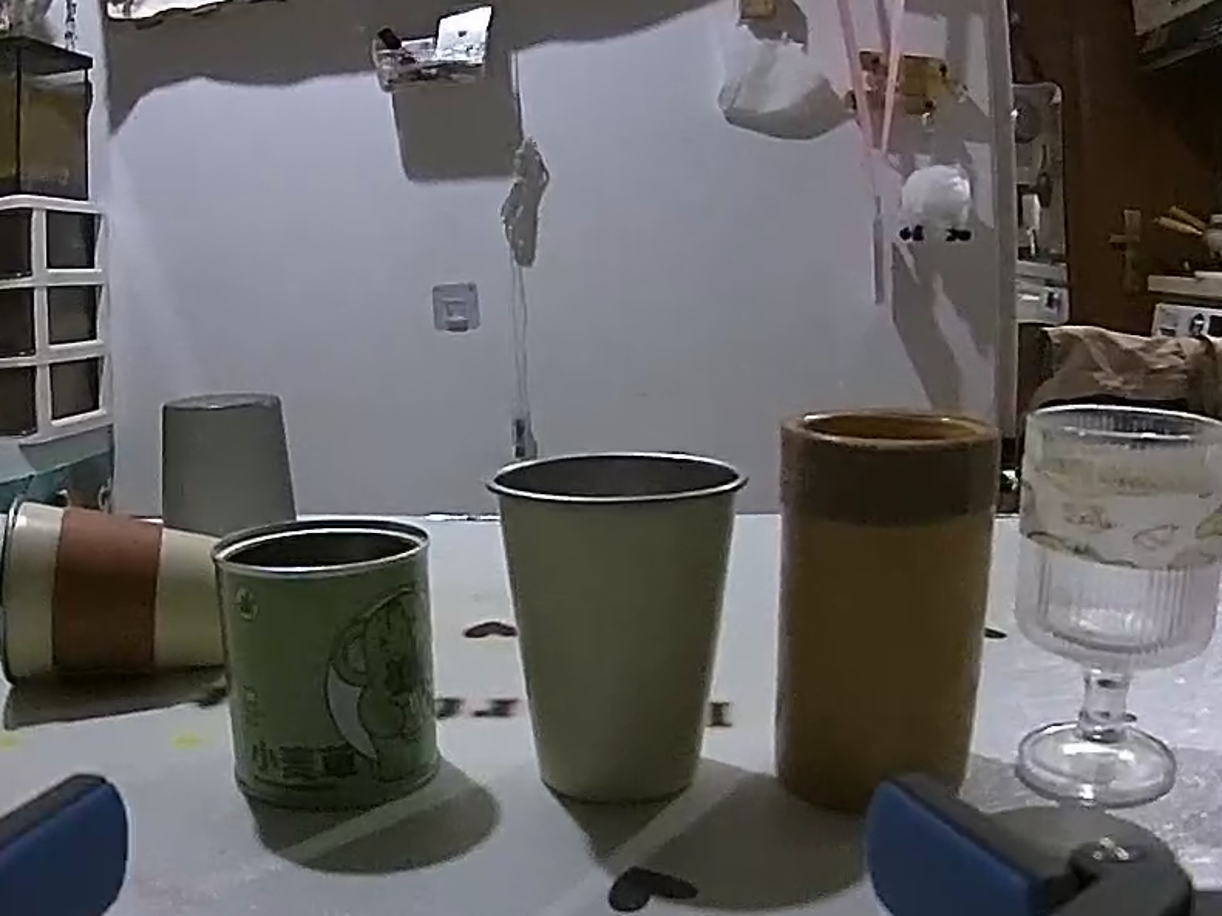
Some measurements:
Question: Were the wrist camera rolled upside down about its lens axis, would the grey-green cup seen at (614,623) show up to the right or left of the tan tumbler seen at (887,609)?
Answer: right

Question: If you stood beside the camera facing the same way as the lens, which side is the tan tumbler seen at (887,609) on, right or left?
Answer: right

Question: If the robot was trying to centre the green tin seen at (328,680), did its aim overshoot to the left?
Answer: no

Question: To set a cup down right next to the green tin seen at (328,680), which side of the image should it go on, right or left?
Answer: left

